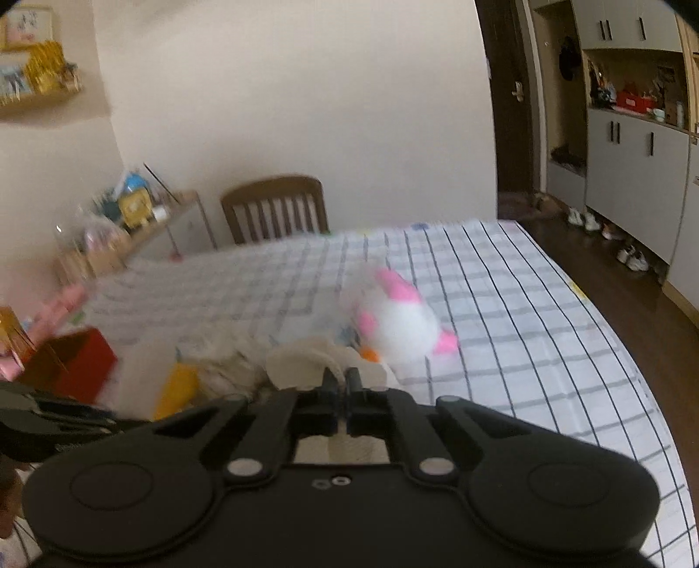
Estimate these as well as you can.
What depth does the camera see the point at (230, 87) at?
approx. 1044 millimeters
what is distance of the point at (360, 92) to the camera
approx. 1067 millimeters
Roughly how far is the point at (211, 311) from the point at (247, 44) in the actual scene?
approx. 1112 millimeters
